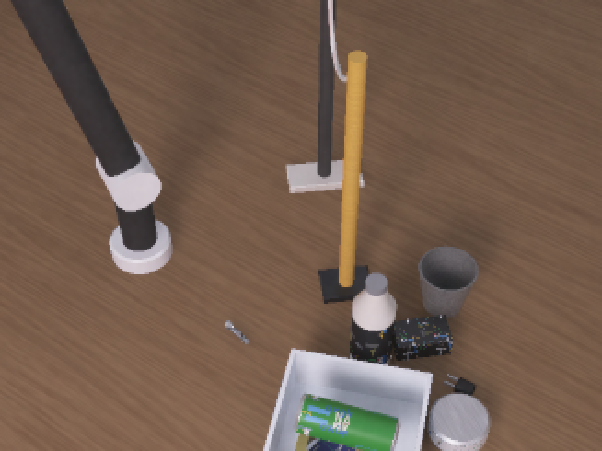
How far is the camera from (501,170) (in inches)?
69.78

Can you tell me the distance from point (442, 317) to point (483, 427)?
0.636ft

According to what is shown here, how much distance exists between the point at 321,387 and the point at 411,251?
11.92 inches

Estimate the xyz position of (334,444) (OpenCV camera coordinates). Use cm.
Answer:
(4.5, 29.8, 137.4)

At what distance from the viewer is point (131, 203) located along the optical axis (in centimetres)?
150.2

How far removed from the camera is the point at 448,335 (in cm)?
149.1

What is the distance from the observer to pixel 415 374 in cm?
139.8

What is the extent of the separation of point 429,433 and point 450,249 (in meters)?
0.292

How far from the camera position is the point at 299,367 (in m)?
1.447

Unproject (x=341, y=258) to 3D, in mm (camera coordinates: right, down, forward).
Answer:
(62, 51, 1535)

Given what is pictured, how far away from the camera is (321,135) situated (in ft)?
5.482

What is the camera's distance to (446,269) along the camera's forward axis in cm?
157.1

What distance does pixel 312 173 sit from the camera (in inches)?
68.71
